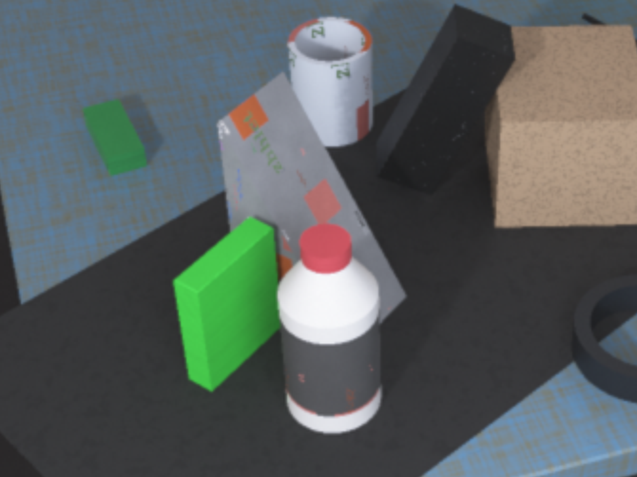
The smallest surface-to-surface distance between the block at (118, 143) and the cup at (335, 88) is 4.7 in.
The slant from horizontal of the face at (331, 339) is 90 degrees.
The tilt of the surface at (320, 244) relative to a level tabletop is 0 degrees.
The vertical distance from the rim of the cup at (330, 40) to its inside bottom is 2.7 in.
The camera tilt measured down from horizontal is 42 degrees.
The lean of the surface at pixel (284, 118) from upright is 33 degrees.
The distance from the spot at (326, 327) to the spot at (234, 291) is 3.6 in.
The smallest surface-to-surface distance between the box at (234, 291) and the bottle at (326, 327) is 1.5 in.
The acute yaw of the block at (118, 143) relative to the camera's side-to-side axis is 68 degrees.
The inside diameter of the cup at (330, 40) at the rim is 2.1 in.
